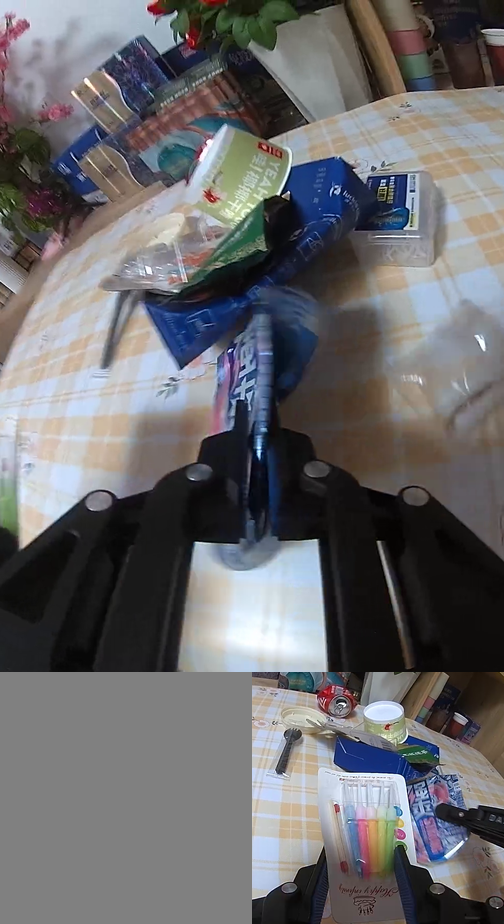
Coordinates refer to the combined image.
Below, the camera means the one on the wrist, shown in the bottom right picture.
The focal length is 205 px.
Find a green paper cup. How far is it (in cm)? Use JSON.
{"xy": [384, 722], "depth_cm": 31.6}
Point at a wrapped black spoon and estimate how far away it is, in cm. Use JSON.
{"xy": [283, 753], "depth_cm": 27.2}
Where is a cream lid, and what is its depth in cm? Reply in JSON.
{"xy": [303, 718], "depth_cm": 37.3}
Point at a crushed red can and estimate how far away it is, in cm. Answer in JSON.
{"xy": [335, 702], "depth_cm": 40.8}
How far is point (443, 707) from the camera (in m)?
0.891
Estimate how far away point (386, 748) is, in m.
0.253
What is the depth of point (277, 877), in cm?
16.4
